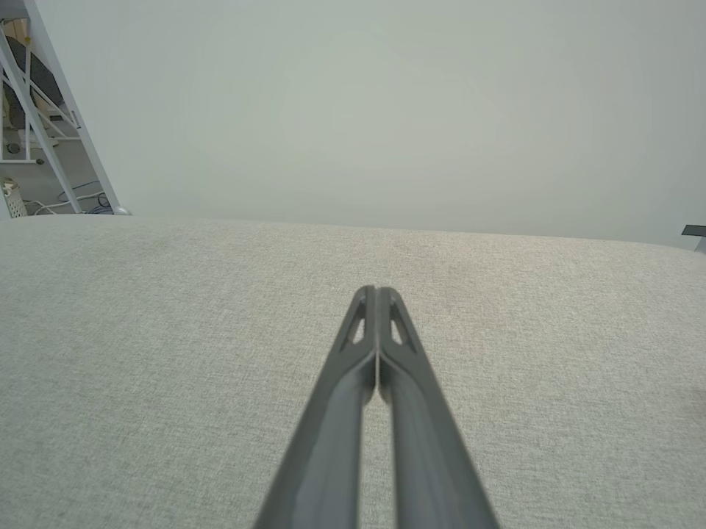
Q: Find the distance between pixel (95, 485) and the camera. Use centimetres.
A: About 21.1 cm.
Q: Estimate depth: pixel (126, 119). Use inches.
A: About 27.7 in.
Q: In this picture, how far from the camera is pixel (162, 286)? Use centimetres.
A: About 35.9 cm.
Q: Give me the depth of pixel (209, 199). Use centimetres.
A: About 77.1 cm.
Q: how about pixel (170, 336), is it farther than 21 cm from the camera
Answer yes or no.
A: Yes.
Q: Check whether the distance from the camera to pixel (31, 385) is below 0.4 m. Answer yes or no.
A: Yes.
